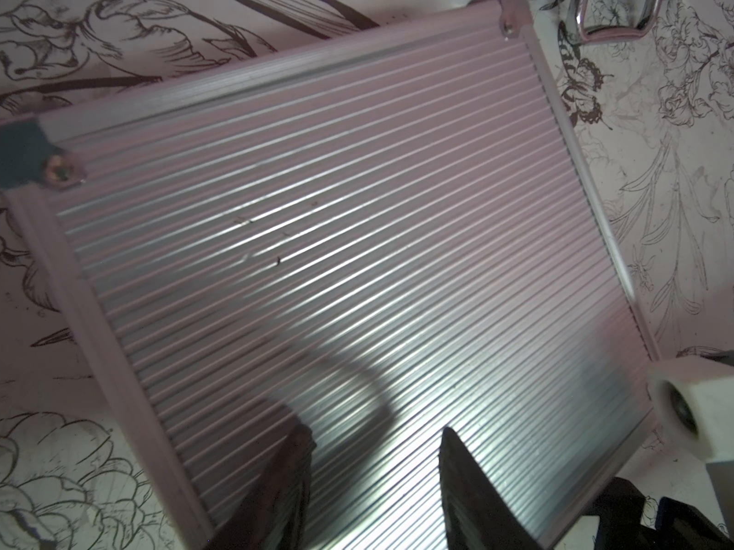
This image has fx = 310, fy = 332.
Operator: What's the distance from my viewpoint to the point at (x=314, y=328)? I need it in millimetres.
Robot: 102 millimetres
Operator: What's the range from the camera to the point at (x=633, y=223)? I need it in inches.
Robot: 9.7 inches
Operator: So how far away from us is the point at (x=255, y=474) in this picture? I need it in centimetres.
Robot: 9.3 centimetres
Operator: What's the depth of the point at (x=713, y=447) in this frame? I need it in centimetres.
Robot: 11.4 centimetres
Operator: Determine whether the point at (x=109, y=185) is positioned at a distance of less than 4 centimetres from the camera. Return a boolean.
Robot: false
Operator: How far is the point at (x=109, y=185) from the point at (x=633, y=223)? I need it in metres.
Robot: 0.330 metres
